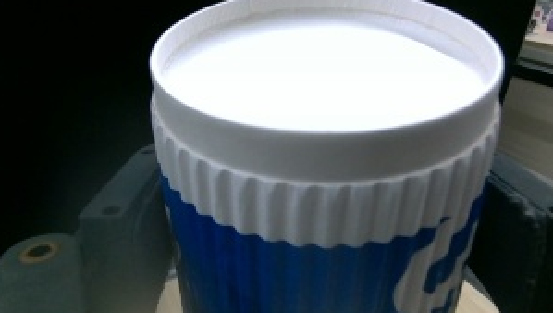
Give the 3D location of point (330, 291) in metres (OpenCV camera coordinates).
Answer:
(0.008, 0.020, 0.061)

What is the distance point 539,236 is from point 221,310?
2.20 inches

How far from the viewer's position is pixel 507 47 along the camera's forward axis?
3.839 feet

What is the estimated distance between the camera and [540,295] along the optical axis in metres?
0.072

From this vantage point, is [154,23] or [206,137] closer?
[206,137]

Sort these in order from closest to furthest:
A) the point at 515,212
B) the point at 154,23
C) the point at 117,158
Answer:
the point at 515,212
the point at 154,23
the point at 117,158

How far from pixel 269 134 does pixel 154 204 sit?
34 mm

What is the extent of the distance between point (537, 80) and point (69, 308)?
4.372 feet

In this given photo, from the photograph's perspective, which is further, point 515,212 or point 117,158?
point 117,158

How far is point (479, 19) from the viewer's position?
119.3 cm

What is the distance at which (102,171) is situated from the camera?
1.318 metres

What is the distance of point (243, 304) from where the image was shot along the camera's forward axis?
2.60 inches

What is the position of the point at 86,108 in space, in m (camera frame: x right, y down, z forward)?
(-0.574, -0.145, 1.203)

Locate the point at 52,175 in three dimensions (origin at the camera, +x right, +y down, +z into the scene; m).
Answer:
(-0.704, 0.058, 1.262)

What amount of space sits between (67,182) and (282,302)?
140.3cm

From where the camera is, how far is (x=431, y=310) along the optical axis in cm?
6.9

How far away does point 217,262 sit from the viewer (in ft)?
0.212

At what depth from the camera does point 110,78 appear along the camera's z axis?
1.188 meters

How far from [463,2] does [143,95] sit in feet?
3.378

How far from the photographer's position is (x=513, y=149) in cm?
161.2

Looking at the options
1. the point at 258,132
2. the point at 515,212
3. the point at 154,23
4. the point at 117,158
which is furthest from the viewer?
the point at 117,158

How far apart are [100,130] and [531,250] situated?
4.350ft

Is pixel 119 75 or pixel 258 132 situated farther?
pixel 119 75
